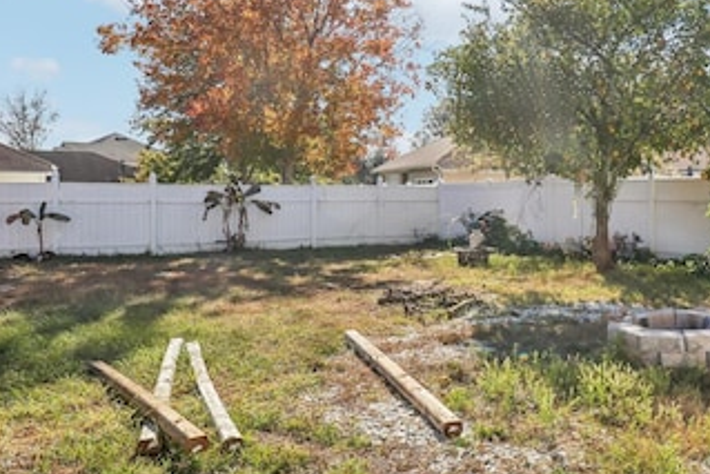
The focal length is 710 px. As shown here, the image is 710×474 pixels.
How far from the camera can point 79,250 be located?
14.1m

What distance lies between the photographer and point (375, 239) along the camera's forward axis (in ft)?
54.5

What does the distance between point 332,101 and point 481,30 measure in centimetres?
655

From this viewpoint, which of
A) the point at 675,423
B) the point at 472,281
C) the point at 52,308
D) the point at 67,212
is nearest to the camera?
the point at 675,423

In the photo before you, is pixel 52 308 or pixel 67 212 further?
pixel 67 212

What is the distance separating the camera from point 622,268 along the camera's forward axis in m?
11.3

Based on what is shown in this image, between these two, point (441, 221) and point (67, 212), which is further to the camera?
point (441, 221)

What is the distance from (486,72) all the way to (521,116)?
91 cm

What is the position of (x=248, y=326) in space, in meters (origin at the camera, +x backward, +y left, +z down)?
(-7.33, 1.02, 0.87)

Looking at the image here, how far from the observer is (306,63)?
16.6 metres

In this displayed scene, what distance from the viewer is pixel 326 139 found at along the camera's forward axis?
17.5 meters

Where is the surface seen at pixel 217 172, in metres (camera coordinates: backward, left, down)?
(-28.51, 5.23, -2.58)

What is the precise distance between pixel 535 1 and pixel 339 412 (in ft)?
25.8

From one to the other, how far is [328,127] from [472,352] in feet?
39.3

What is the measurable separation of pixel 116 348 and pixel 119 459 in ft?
8.69

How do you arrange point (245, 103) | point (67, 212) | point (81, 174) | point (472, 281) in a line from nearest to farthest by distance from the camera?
1. point (472, 281)
2. point (67, 212)
3. point (245, 103)
4. point (81, 174)

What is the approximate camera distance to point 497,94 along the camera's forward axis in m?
10.9

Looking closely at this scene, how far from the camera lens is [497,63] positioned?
1072cm

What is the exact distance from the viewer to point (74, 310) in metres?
8.27

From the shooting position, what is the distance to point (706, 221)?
1108cm

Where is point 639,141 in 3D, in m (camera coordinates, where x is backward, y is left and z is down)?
(-10.28, -4.38, -1.47)

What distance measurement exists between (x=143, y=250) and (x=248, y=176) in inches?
326

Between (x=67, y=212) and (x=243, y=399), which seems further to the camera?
(x=67, y=212)
